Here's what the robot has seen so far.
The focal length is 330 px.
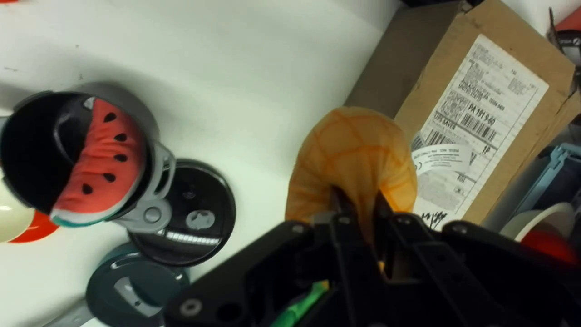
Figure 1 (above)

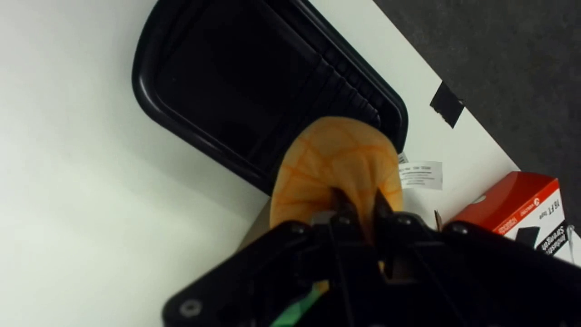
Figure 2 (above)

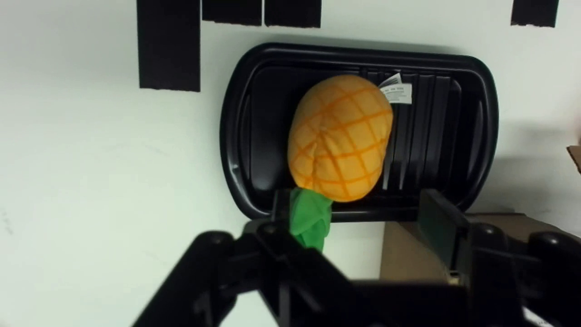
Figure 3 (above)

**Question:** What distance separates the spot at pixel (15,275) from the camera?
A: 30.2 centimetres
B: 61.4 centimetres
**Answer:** A: 30.2 centimetres

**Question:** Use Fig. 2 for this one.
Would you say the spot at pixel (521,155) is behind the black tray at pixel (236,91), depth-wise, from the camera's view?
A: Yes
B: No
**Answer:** A: Yes

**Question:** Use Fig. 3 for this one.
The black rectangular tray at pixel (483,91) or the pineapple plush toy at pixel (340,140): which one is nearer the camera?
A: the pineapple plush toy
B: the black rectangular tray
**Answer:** A: the pineapple plush toy

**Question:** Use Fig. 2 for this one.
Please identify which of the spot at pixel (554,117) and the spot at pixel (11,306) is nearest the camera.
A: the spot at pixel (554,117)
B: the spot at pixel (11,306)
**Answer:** B: the spot at pixel (11,306)

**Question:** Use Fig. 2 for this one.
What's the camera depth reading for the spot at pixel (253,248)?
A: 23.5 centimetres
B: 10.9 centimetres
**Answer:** B: 10.9 centimetres

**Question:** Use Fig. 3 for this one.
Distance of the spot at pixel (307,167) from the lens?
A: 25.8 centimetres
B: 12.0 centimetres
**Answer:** A: 25.8 centimetres

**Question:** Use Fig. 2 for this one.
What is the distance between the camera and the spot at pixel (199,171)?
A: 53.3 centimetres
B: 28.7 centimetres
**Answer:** B: 28.7 centimetres

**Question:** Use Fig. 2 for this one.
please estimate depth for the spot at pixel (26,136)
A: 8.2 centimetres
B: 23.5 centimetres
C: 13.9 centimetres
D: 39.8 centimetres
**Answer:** B: 23.5 centimetres

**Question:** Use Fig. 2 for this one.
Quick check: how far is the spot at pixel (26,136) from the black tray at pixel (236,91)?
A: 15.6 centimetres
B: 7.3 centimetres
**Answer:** A: 15.6 centimetres

